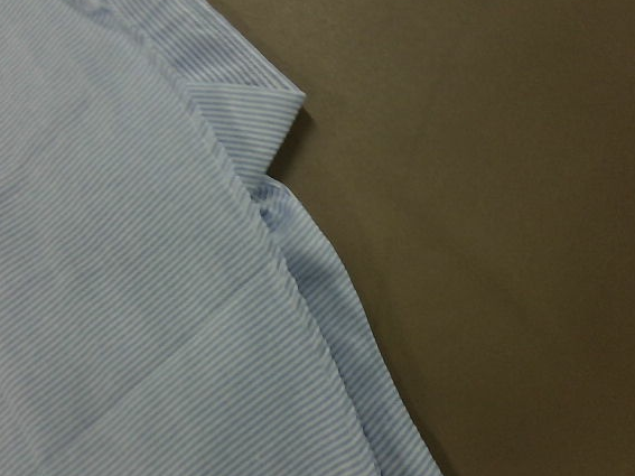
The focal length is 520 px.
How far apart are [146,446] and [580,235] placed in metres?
0.182

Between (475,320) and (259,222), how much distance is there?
91 millimetres

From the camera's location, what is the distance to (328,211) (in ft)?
0.687

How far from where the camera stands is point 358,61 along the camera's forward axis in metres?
0.217

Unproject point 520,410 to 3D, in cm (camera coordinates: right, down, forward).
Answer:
(7.3, 6.2, 18.6)

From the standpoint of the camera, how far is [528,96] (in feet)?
0.668

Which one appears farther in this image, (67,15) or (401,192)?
(67,15)

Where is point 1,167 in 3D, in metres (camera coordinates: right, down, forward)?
(-0.138, -0.031, 0.227)

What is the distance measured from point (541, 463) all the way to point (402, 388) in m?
0.054

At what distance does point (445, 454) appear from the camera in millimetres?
188

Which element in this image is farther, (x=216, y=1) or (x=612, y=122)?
(x=216, y=1)

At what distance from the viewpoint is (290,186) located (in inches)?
8.43

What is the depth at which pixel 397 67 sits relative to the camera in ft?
0.703

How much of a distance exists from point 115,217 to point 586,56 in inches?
7.88

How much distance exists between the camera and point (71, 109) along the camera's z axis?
0.742ft

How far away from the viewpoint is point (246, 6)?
9.07 inches

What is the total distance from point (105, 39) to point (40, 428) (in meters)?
0.168

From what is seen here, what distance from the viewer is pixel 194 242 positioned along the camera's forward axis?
8.24 inches

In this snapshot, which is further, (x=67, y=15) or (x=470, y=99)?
(x=67, y=15)

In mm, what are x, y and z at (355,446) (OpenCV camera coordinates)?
(14, 75, 186)

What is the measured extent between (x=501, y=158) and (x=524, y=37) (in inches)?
2.03
